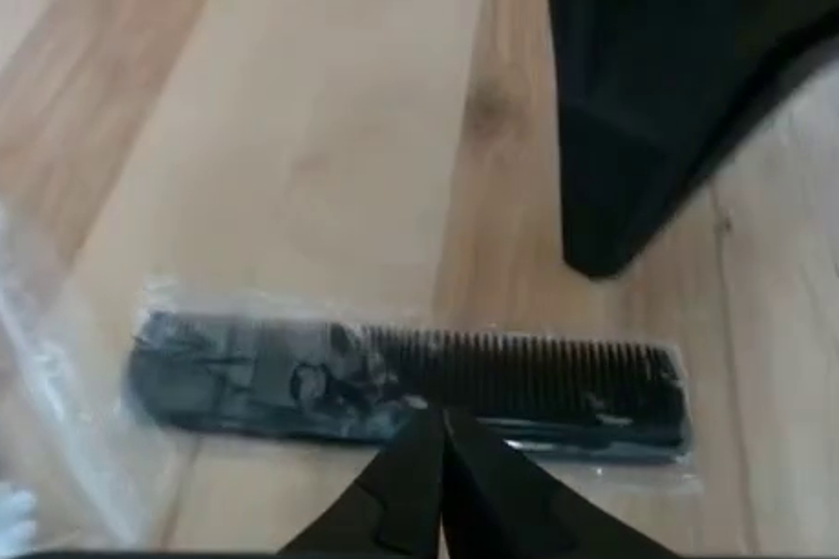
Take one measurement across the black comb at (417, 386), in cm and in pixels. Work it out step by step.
Actual size ≈ 12.8 cm
Endpoints: (128, 365), (686, 407)
Apparent size = √((686 - 128)² + (407 - 365)²) = 560 px
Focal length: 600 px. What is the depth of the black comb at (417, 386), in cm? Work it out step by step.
Depth = focal length × actual size / apparent size = 600 × 12.8 / 560 = 13.7 cm
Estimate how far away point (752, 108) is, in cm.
10.8
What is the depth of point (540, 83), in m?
0.186
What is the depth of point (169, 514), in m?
0.118
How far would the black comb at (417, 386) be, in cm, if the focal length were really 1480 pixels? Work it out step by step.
Depth = focal length × actual size / apparent size = 1480 × 12.8 / 560 = 33.8 cm
